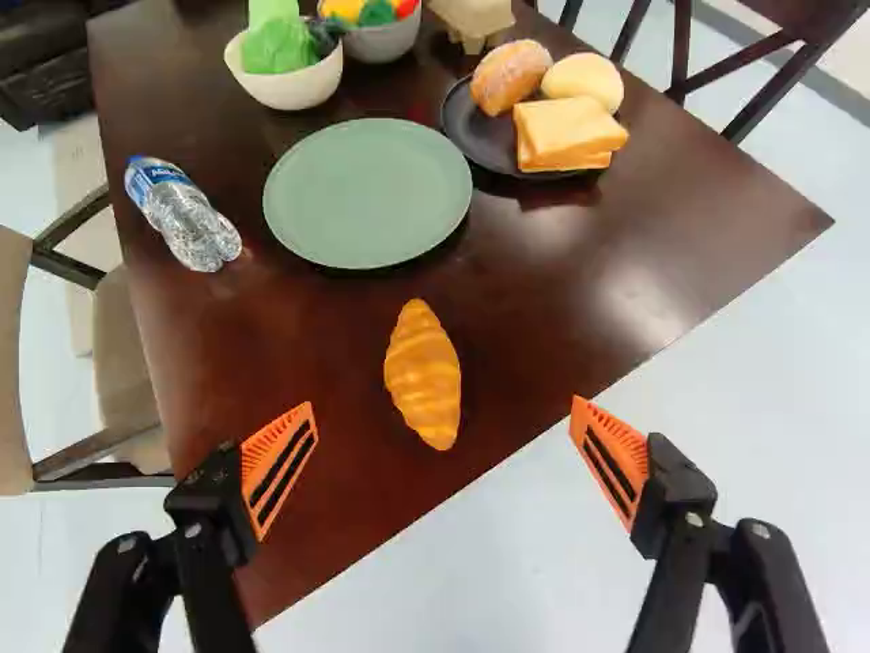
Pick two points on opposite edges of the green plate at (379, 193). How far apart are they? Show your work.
Physical span ≈ 25.2 cm
Edges: (264, 193), (471, 193)
Span in pixels = 471 - 264 = 207 px
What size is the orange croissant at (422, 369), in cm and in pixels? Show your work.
Physical span ≈ 12.7 cm
Edges: (422, 301), (422, 437)
Span in pixels = 437 - 301 = 136 px
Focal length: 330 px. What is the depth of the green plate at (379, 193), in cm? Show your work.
Depth = focal length · physical span / span in pixels = 330 · 25.2 / 207 = 40.2 cm
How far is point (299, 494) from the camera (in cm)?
27.6
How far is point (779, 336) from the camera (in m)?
1.080
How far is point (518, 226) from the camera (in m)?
0.394
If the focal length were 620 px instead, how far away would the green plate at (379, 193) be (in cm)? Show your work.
Depth = focal length · physical span / span in pixels = 620 · 25.2 / 207 = 75.5 cm
